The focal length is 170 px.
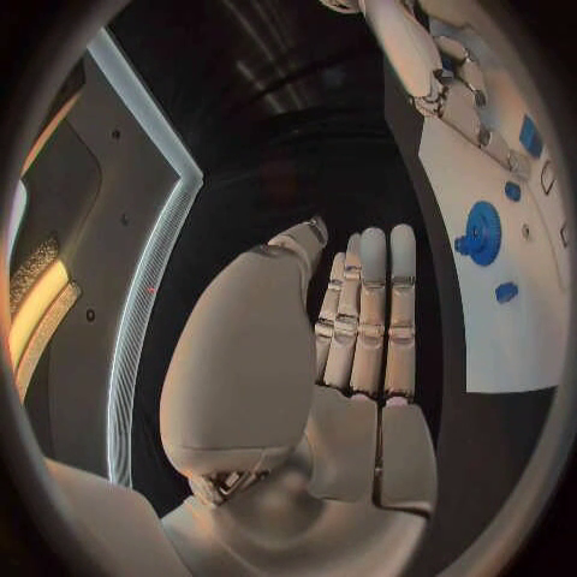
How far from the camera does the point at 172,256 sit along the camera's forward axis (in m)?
1.108

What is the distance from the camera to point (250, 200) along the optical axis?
3.200 feet

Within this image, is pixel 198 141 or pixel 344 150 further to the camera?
pixel 198 141

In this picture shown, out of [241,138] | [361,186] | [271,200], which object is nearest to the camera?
[361,186]

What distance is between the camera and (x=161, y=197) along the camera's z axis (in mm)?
1063

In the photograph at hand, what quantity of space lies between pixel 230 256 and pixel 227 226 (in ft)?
0.705

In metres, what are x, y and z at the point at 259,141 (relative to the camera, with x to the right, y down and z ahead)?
(-0.281, -1.019, 1.174)

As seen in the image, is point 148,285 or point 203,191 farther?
point 203,191

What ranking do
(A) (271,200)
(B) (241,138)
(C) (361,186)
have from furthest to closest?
1. (B) (241,138)
2. (A) (271,200)
3. (C) (361,186)

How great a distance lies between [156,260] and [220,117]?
1.102m

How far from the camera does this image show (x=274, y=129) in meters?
1.089

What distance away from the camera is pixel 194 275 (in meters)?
0.921

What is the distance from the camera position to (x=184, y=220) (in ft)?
4.108

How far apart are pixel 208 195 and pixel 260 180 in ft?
1.891

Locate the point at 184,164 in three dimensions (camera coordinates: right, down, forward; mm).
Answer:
(-1071, -996, 1237)

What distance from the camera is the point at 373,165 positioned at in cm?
72.1

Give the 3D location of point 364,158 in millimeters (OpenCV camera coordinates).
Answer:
(418, -594, 759)

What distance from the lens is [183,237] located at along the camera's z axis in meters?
1.152

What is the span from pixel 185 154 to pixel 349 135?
154.0 cm

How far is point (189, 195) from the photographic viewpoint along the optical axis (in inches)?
50.94

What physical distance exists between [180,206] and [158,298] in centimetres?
70.4

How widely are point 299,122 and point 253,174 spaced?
1.674 feet

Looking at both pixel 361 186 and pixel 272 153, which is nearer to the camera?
pixel 361 186
